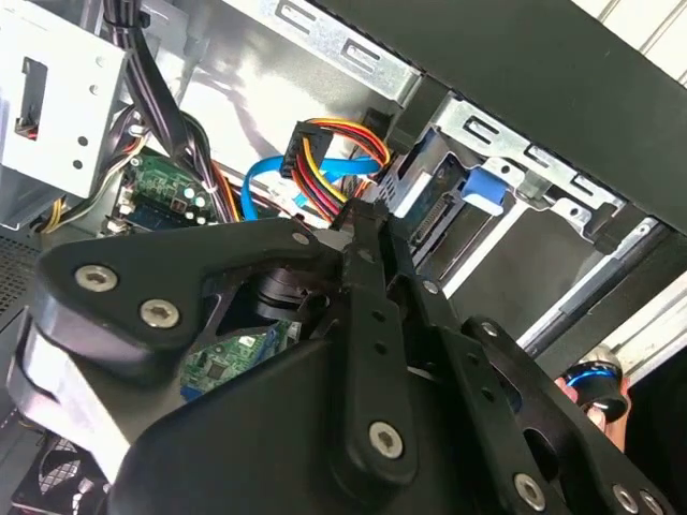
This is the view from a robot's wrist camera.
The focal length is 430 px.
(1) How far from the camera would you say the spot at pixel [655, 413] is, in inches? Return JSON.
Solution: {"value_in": 18.9}
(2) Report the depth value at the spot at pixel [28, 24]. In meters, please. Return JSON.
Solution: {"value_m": 0.132}
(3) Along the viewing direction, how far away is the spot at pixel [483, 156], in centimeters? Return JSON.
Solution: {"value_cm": 16.0}
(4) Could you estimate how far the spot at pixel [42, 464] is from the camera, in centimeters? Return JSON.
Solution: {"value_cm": 32.7}
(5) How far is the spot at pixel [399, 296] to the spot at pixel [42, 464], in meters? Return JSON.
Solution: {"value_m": 0.354}
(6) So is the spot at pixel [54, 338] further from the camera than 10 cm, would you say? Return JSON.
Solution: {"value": false}
